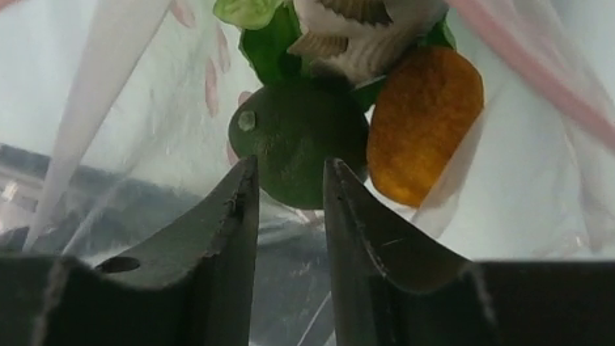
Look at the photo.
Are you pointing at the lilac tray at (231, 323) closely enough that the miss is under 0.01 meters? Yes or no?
no lilac tray visible

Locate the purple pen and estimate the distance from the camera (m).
not in the image

Give a pixel on an orange-brown oval fruit, and its distance along the optical axis in m.
(423, 122), 0.206 meters

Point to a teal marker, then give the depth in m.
not in this picture

How far off are the gripper fingertips from the dark green round plastic fruit at (296, 135)?
0.048 meters

